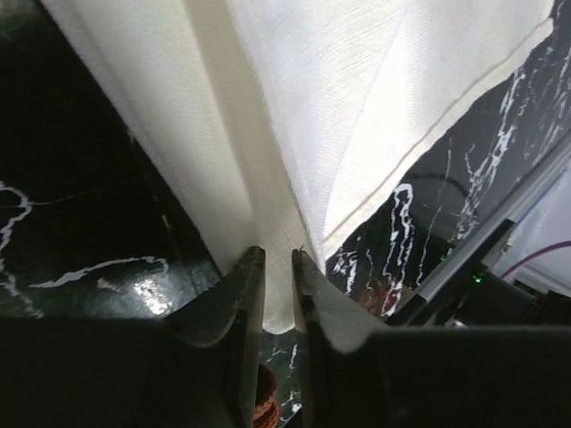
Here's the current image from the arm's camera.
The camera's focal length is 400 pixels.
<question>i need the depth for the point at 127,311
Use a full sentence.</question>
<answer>The distance between the lens and the point at 127,311 is 4.9 in.</answer>
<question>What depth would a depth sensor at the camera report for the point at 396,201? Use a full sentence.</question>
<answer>The point at 396,201 appears at a camera distance of 8.9 in.</answer>
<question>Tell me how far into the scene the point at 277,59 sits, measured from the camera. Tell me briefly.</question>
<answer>The point at 277,59 is at a depth of 4.6 in.</answer>
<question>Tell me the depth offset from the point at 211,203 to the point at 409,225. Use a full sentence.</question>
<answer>Subtracting the depth of the point at 211,203 from that of the point at 409,225 gives 5.3 in.</answer>
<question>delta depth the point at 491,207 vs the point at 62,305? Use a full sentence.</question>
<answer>Along the depth axis, the point at 491,207 lies beyond the point at 62,305 by 11.0 in.</answer>
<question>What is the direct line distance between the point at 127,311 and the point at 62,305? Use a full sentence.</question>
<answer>distance from the point at 127,311 to the point at 62,305 is roughly 0.8 in</answer>
